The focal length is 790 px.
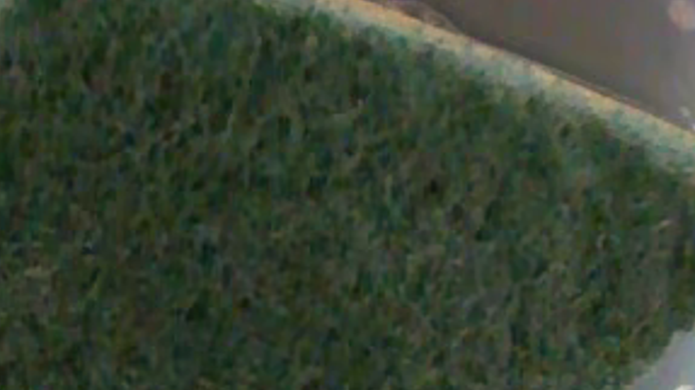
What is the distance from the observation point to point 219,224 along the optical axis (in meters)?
0.077

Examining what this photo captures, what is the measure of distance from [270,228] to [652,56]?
4.4 centimetres

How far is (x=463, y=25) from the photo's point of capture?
0.084 m

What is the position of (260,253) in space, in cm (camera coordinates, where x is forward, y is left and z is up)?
(7.8, 0.9, -0.6)

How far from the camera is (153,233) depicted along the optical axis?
3.01 inches

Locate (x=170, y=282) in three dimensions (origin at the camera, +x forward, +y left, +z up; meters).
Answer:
(0.078, 0.018, -0.009)

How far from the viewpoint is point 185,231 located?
7.7 cm

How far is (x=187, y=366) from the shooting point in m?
0.080

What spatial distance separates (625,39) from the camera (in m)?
0.088

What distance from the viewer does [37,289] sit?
7.7 centimetres

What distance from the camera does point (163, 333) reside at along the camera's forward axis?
7.9 centimetres

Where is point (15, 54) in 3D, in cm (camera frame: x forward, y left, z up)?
(7.0, 3.0, 1.3)

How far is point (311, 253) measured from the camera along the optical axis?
78 millimetres

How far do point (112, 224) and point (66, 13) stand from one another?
20 millimetres
